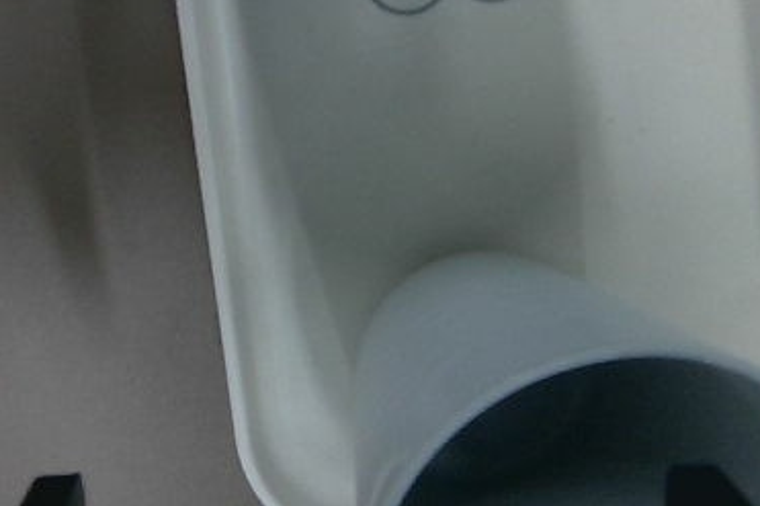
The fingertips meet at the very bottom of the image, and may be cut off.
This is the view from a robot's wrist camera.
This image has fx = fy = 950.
Lining up with the tray at (252, 273) — what's the left/right and up/down move for the gripper? Roughly 2.2 cm left and 2.4 cm up.
left or right of the jaws: the grey cup at (558, 478) Easy: right.
Say the depth of the grey cup at (558, 478). 20.8 cm or so.
Moving forward 10 cm along where it's aimed, does the hand stay short of the tray at (252, 273)? (Y/N) N
